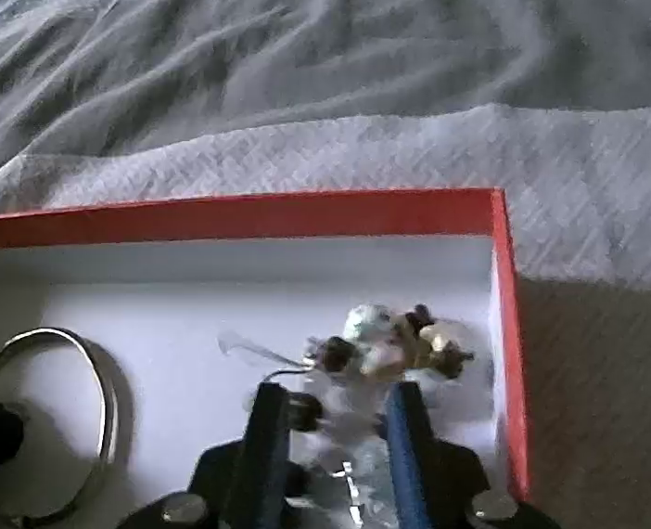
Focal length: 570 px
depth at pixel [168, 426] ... 152 millimetres
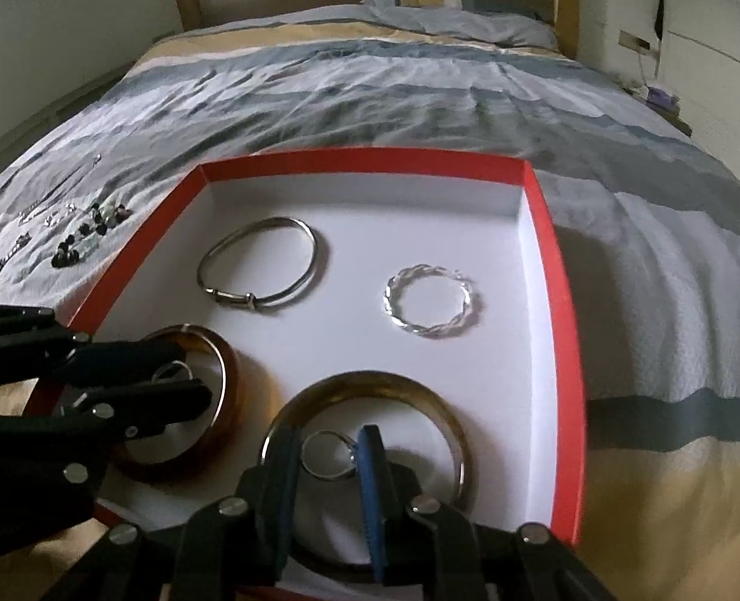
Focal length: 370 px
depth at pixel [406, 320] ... 156 millimetres
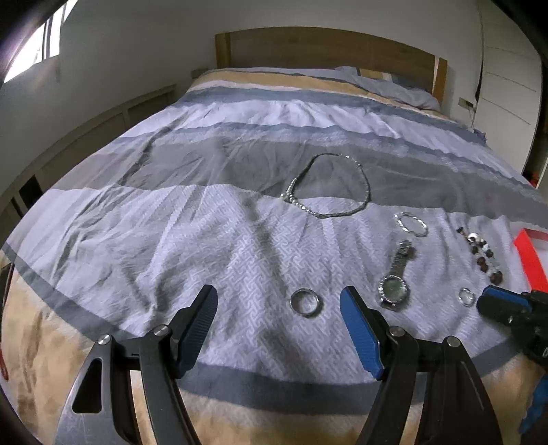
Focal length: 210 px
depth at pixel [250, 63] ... 1180 millimetres
